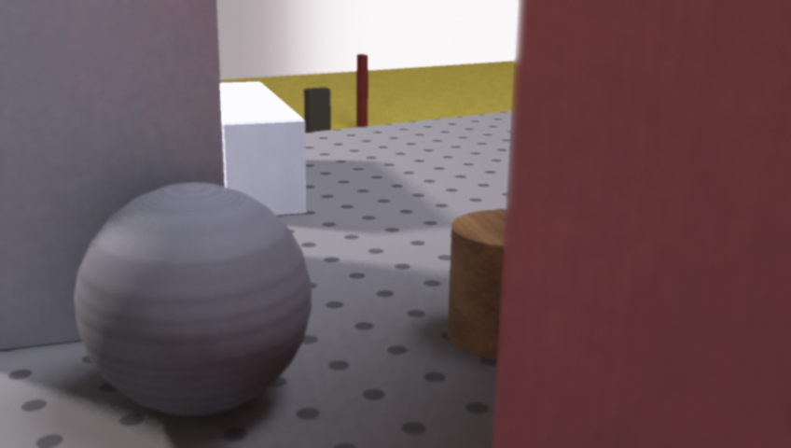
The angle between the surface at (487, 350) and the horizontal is 90 degrees.
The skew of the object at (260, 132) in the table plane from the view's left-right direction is 72 degrees.
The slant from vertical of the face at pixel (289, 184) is 0 degrees.
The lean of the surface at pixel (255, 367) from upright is 14 degrees.
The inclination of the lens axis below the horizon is 18 degrees.
